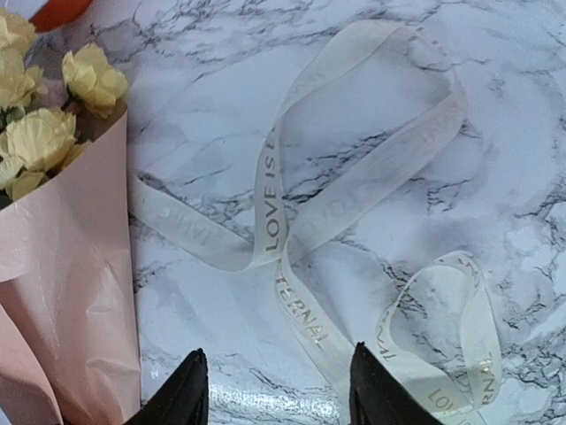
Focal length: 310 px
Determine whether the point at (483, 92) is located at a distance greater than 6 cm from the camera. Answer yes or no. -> yes
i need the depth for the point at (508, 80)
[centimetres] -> 14.4
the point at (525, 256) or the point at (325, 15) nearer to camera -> point at (525, 256)
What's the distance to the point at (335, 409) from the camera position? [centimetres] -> 16.4
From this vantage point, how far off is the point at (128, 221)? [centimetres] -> 19.2
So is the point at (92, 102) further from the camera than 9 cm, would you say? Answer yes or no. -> yes
